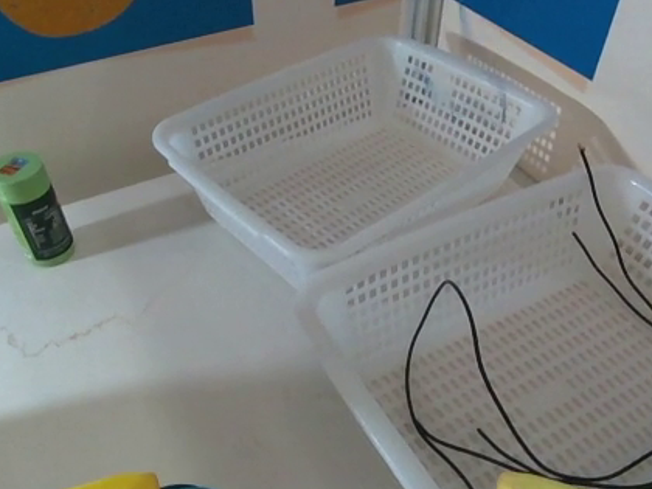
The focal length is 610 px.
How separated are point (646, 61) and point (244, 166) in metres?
0.41

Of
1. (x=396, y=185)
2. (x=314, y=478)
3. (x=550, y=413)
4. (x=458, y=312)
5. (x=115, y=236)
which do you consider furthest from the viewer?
(x=396, y=185)

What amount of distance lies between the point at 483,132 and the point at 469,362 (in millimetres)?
295

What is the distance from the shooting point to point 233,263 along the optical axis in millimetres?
616

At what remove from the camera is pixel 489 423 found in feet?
1.55

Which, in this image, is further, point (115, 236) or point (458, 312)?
point (115, 236)

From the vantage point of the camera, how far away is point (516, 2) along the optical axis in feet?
2.28

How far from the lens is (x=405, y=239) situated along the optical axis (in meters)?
0.48

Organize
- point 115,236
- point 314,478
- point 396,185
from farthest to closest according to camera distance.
point 396,185, point 115,236, point 314,478

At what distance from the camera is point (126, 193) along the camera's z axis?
2.300 feet

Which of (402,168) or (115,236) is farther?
(402,168)

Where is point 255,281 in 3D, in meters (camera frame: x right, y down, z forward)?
(-0.069, 0.037, 0.597)

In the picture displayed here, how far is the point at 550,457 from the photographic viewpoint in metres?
0.45

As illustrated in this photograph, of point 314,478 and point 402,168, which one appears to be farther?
point 402,168

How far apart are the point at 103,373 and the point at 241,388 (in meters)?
0.12

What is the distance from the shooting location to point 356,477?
44.5 centimetres

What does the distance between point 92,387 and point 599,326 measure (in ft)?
1.47

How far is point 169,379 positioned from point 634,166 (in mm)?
493

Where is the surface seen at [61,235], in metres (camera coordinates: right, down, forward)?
(-0.263, -0.009, 0.603)

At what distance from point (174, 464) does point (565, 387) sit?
32.1cm

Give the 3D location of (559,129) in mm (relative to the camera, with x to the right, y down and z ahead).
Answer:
(261, -128, 693)

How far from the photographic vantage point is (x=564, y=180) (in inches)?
21.37

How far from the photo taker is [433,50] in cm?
73.2
